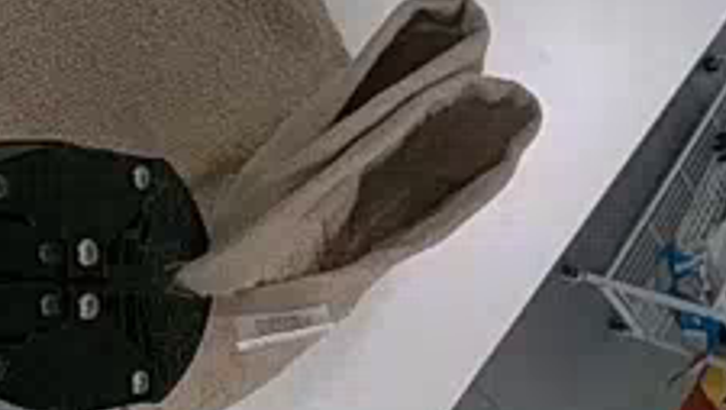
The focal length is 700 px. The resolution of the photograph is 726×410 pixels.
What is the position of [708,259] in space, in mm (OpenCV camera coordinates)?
(794, 123, 1524)

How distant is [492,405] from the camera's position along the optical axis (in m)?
1.600

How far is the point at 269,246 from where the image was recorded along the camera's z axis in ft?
0.681

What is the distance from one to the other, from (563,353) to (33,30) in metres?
1.594

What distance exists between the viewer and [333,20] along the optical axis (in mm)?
352

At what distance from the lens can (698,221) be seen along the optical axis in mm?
1630

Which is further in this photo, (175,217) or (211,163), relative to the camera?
(211,163)

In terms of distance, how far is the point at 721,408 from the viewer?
2051 mm

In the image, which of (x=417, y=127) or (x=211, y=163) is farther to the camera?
(x=211, y=163)

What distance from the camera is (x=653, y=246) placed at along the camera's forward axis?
1.694 meters

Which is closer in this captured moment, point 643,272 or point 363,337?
point 363,337

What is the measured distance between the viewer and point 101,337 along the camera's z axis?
0.166 meters

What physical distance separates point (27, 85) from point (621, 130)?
0.345m

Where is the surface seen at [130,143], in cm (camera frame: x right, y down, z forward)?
(-9.7, -2.5, 31.3)

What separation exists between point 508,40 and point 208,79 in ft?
0.573

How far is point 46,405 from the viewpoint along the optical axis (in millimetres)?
150

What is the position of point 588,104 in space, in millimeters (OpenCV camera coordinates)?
(145, -64, 442)

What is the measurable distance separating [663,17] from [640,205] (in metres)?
1.297

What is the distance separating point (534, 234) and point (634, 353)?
1.578m

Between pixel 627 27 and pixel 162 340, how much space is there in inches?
14.96

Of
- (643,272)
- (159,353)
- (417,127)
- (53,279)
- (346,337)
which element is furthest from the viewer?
(643,272)

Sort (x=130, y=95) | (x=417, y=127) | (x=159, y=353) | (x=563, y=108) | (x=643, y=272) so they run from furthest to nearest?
(x=643, y=272)
(x=563, y=108)
(x=130, y=95)
(x=417, y=127)
(x=159, y=353)

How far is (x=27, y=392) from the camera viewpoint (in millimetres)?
146
